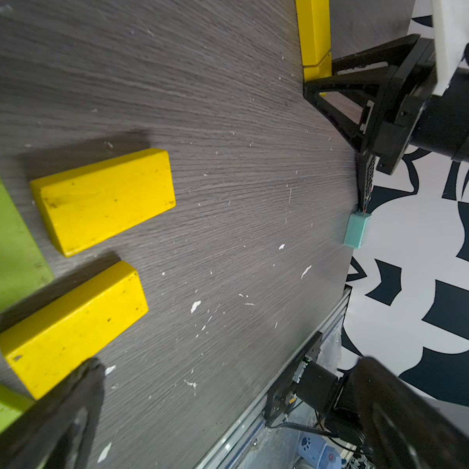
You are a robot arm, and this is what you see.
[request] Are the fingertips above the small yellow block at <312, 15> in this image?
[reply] no
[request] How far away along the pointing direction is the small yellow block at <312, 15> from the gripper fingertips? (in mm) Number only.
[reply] 194
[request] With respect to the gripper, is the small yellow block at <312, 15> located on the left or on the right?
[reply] right
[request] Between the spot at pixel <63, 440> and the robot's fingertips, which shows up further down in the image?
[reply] the spot at pixel <63, 440>
